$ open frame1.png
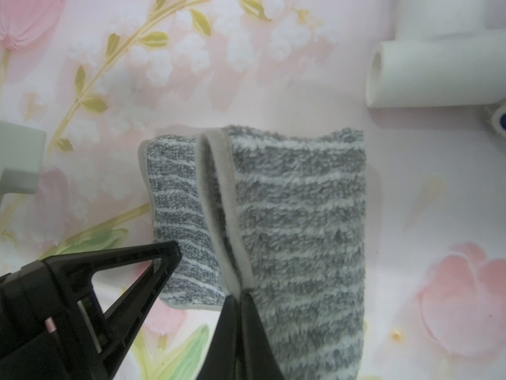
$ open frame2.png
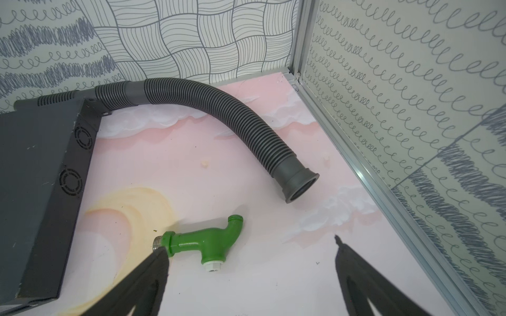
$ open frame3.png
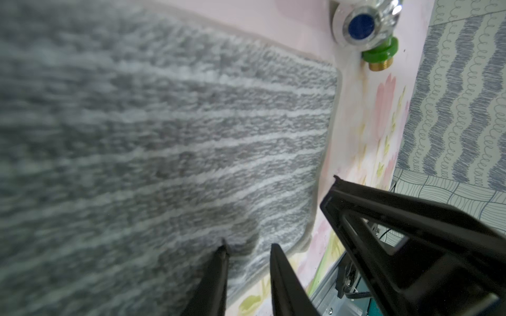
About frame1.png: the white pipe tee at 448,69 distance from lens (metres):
0.115
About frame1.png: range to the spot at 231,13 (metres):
0.165
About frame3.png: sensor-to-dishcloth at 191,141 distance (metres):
0.066
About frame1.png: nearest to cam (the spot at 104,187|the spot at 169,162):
spot at 169,162
